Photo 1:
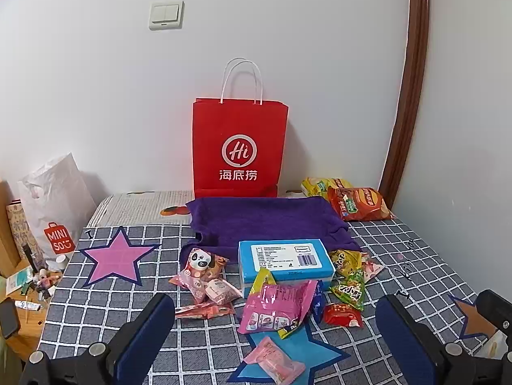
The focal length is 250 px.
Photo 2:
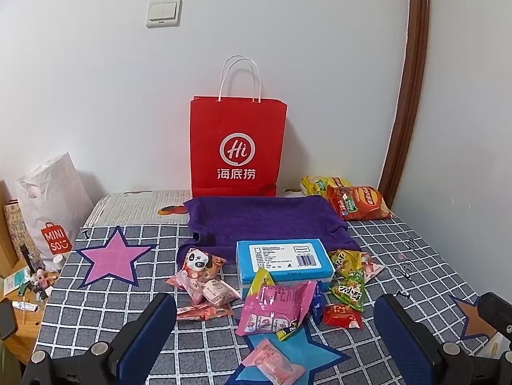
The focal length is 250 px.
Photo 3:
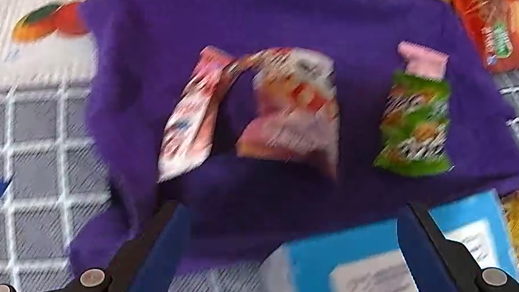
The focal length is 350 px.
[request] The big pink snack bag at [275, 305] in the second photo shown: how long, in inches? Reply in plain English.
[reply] It's 4 inches long.
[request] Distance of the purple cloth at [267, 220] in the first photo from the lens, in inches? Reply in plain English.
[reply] 24 inches, roughly.
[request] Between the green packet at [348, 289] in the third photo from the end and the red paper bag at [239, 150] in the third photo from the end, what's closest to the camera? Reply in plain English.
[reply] The green packet is the nearer one.
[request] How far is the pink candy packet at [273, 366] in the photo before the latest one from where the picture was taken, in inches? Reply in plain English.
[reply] Roughly 11 inches.
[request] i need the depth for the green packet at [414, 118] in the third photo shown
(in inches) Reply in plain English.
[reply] It's roughly 10 inches from the lens.
